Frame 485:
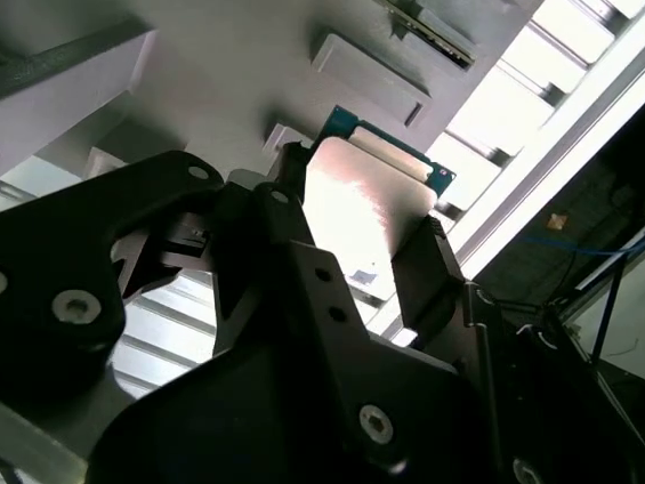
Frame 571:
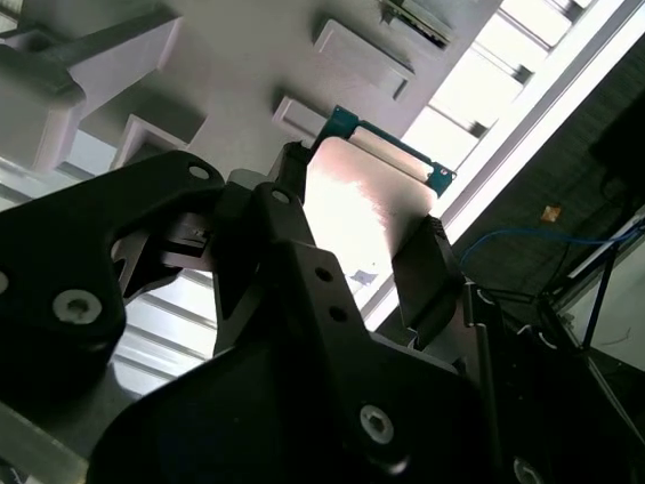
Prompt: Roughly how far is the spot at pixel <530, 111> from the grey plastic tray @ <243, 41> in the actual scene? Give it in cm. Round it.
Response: 17 centimetres

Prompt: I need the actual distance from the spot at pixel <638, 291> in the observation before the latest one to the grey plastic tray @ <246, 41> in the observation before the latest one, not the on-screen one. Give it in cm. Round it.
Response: 132 centimetres

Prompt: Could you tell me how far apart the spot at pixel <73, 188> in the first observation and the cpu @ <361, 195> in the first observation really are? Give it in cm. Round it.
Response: 9 centimetres

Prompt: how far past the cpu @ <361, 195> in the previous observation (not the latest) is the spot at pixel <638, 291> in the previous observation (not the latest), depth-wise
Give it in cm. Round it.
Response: 103 centimetres

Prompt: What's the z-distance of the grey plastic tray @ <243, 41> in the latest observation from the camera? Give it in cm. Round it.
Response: 24 centimetres

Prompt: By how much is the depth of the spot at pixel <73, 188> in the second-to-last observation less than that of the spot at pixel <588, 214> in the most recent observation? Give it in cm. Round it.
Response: 105 centimetres

